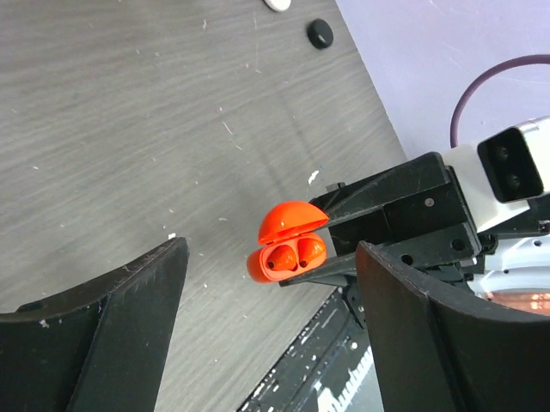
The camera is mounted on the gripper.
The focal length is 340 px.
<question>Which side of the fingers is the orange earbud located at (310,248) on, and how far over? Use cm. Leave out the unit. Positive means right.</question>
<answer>2.2</answer>
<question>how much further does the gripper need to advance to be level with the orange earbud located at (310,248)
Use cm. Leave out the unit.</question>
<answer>2.1</answer>
